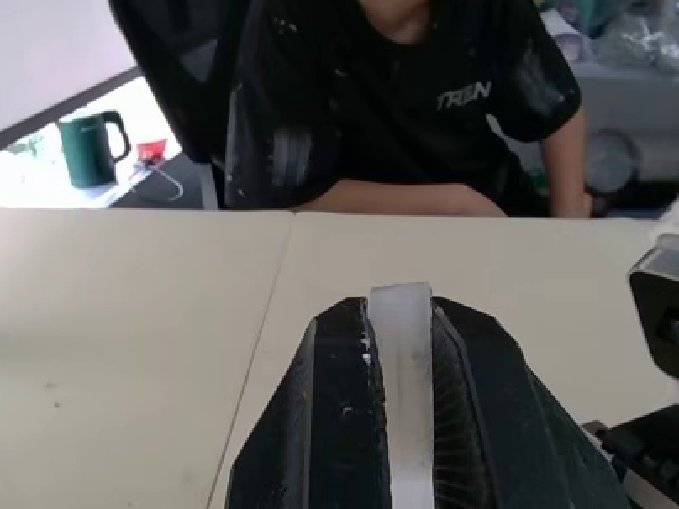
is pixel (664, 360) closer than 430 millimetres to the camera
yes
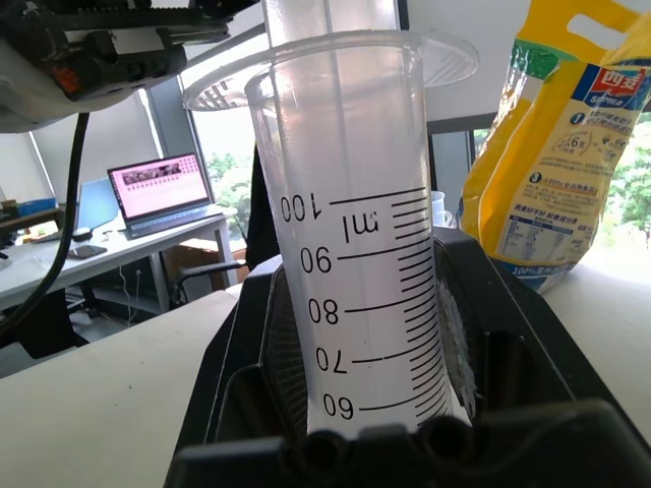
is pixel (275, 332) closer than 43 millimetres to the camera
no
